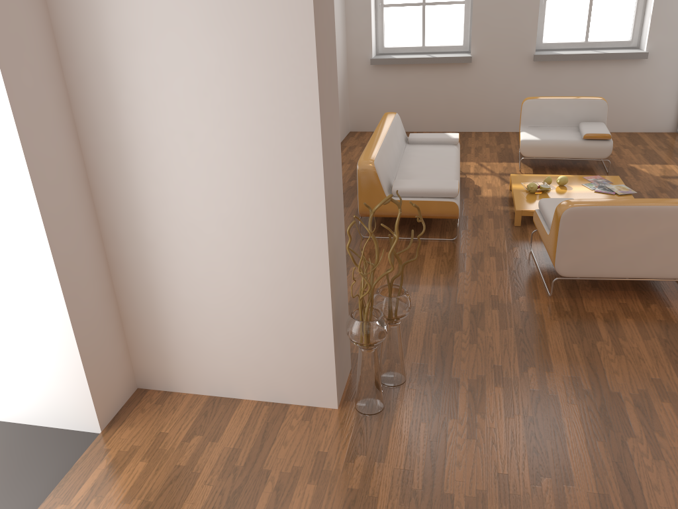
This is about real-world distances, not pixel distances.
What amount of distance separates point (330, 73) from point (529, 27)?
5877 mm

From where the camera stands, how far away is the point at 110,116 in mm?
2551

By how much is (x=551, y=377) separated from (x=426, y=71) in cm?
569

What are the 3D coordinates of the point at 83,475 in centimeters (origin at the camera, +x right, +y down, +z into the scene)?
(-115, 99, 264)

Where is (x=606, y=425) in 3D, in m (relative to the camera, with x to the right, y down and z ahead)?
(1.26, 0.81, 2.77)

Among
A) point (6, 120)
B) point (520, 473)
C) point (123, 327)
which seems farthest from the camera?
point (123, 327)

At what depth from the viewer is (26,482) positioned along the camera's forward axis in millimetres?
3423

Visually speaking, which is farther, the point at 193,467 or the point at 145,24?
the point at 193,467

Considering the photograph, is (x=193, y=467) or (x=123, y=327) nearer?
(x=193, y=467)

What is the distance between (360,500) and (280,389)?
2.47 ft

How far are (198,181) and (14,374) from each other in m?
1.34

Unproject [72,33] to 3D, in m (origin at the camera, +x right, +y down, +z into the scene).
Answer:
(-1.10, -0.91, 2.43)

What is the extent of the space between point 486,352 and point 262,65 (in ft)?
6.63

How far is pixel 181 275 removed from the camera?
9.27ft

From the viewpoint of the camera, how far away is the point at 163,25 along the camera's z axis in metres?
2.33

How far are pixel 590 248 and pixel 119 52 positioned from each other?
288 centimetres

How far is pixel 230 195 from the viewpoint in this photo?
8.49 feet

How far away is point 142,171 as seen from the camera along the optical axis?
263 centimetres

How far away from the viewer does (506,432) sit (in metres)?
2.76

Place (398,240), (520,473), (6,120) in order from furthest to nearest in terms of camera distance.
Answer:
(398,240)
(520,473)
(6,120)

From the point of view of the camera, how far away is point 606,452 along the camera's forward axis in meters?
2.62

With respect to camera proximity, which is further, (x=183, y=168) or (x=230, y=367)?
(x=230, y=367)

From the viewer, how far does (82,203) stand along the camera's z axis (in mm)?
2674
